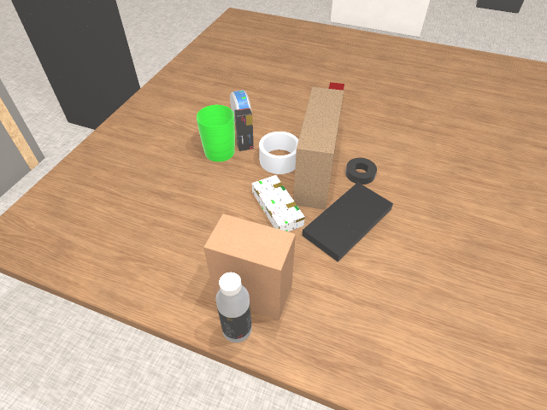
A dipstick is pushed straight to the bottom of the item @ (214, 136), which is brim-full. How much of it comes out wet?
10 cm
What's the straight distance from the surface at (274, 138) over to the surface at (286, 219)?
24 cm
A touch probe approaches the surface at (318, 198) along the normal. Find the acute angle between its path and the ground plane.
0 degrees
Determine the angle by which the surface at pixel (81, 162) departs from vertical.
90 degrees
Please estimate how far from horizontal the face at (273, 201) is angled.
0 degrees
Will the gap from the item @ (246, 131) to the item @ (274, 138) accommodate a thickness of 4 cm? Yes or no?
No
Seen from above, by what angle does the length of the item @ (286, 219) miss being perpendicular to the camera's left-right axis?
26 degrees
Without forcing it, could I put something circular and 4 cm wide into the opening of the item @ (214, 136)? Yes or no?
Yes
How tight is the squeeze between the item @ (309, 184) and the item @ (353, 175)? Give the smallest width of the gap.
3 cm
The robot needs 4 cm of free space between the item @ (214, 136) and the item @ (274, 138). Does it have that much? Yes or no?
Yes
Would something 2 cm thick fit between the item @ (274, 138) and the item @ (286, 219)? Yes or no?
Yes
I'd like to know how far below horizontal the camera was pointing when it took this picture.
49 degrees
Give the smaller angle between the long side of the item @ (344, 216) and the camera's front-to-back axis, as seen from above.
44 degrees
